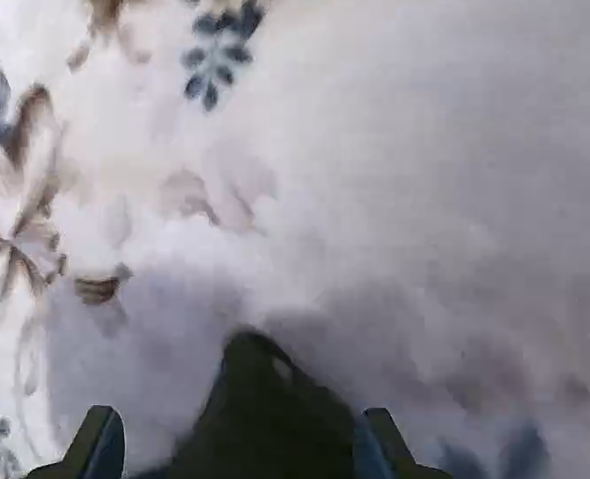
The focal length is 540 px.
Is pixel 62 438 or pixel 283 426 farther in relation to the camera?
pixel 62 438

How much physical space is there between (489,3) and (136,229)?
170mm

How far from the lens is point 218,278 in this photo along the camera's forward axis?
0.21 m

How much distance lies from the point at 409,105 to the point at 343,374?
0.09m

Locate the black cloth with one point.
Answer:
[269,475]

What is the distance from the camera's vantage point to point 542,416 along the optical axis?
0.14m

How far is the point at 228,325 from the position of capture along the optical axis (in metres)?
0.21

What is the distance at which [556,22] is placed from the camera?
5.24 inches

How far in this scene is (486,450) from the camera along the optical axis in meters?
0.16

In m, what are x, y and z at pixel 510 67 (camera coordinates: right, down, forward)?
(0.063, -0.050, 0.142)

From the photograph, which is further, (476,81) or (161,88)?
(161,88)

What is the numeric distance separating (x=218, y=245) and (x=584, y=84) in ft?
0.47

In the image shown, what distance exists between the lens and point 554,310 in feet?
0.47

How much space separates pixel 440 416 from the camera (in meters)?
0.17

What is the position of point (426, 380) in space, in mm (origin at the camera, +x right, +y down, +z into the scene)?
(43, 45, 168)

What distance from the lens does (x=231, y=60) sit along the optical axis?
199mm

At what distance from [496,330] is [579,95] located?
0.238 ft
